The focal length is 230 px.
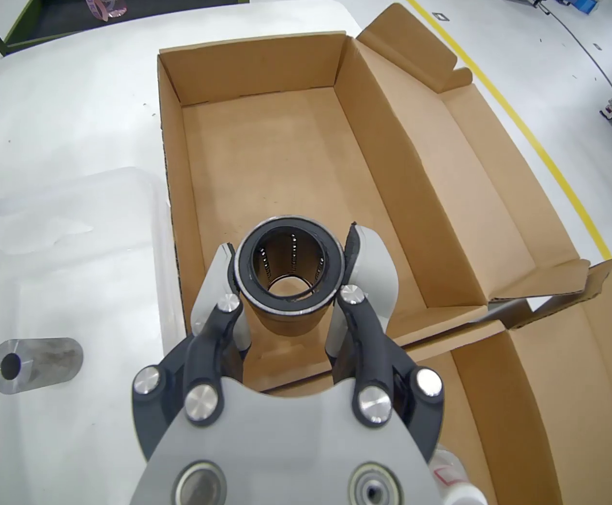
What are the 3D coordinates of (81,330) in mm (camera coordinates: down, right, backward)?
(71, -203, -193)

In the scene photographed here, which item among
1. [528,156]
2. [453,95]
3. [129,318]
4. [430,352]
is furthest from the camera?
[528,156]

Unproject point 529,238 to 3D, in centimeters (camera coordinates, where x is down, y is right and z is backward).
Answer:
(-1.8, 29.2, -29.3)

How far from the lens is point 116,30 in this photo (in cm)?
30.0

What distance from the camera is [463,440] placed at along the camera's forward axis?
0.202 metres

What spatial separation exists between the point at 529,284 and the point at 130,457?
1.208 feet

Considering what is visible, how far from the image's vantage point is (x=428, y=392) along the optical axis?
0.220 ft

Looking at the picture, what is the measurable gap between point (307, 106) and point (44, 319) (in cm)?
36.2

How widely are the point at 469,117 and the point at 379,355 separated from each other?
0.426 metres

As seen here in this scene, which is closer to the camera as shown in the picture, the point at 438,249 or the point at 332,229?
the point at 438,249

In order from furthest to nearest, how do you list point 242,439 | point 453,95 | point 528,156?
point 528,156 → point 453,95 → point 242,439

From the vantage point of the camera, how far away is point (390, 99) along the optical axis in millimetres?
222

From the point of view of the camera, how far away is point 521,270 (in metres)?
0.259

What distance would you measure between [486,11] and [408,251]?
9.723ft

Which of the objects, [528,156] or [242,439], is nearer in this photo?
[242,439]

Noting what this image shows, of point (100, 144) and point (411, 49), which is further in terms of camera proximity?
point (411, 49)

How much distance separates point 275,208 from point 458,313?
187 millimetres

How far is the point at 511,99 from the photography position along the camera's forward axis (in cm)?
135.6

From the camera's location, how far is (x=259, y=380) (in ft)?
0.466

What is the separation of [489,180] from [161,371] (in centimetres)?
40.8

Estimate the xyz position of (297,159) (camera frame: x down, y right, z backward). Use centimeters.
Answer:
(-10.8, -1.3, -26.3)

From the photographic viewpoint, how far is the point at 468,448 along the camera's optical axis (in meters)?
0.201

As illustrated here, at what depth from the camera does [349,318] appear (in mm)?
84
